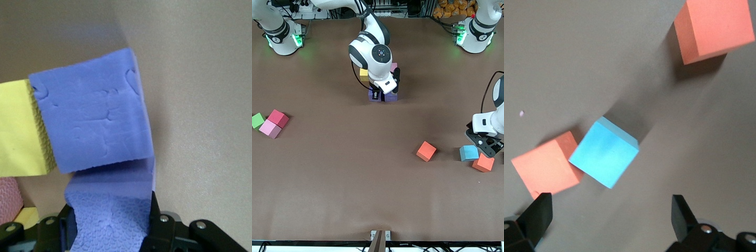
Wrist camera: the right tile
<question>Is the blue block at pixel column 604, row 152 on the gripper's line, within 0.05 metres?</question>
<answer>Yep.</answer>
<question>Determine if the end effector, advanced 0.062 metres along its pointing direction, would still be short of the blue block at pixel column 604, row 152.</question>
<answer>Yep.</answer>
